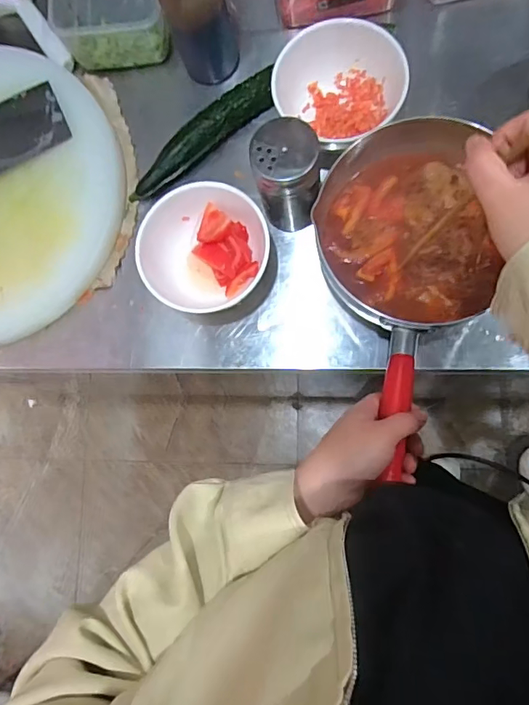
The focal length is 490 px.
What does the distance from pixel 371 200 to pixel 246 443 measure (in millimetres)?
951

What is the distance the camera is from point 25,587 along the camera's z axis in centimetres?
138.2

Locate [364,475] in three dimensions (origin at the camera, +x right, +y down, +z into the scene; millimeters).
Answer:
(75, 94, 366)

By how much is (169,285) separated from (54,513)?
1.14m

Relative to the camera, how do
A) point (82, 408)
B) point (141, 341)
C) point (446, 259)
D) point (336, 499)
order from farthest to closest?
point (82, 408)
point (141, 341)
point (446, 259)
point (336, 499)

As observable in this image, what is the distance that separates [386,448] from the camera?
1.227 ft

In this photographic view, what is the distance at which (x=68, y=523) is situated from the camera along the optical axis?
137.9 centimetres

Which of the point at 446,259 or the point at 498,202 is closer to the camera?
the point at 498,202

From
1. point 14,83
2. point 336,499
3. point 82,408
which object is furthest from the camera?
point 82,408

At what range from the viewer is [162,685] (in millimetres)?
208

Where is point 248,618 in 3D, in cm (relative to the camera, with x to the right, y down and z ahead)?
(-0.8, 12.6, 22.7)

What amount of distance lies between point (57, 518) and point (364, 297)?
124.4 cm

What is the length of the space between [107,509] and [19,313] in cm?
95.8

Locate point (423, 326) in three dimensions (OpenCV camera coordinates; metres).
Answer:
(0.146, -0.024, 0.447)

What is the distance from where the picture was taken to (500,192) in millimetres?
302

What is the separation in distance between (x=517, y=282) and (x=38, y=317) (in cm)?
49.5

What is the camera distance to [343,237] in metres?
0.52

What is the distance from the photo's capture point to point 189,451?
53.32 inches

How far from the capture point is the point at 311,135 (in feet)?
1.48

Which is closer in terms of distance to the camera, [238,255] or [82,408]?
[238,255]

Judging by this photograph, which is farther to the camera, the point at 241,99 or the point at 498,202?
the point at 241,99

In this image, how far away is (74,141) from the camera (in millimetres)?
580

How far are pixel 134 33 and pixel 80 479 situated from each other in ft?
3.77
